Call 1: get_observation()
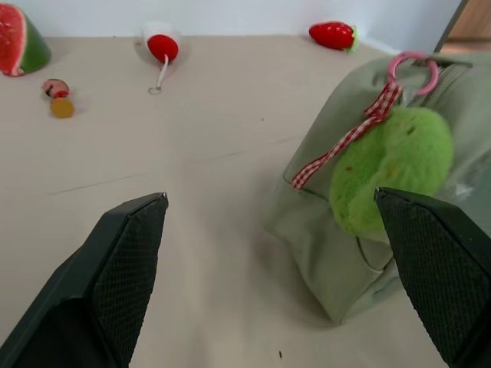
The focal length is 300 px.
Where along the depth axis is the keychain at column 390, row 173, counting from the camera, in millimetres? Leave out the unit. 129
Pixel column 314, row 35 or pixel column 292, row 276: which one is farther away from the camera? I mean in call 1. pixel column 314, row 35
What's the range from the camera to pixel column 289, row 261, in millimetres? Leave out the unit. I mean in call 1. 232
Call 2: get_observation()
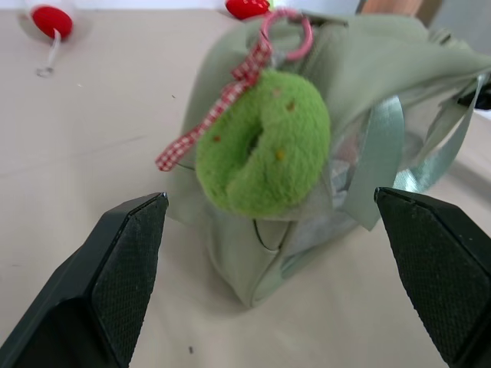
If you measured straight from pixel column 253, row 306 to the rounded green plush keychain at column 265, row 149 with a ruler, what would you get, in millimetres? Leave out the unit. 122
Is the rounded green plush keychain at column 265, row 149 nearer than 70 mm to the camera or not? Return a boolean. false
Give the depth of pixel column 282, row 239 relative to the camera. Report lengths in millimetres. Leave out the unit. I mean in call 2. 156
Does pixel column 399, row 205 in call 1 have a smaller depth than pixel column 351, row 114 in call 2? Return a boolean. true
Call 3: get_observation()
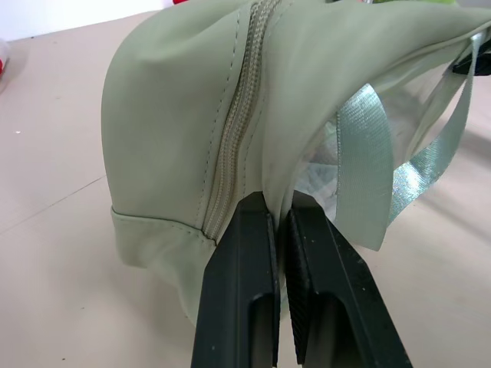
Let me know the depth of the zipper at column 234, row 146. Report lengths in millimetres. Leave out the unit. 103
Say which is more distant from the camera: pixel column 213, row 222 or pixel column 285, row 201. pixel column 213, row 222
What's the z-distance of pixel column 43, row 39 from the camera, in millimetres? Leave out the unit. 489
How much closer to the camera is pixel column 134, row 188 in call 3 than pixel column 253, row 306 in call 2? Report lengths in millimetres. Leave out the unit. 67
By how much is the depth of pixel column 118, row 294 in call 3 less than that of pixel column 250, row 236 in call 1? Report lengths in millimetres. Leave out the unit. 59
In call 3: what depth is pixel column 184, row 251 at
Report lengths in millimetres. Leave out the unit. 133
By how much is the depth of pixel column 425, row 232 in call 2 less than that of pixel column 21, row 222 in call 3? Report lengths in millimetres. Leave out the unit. 147
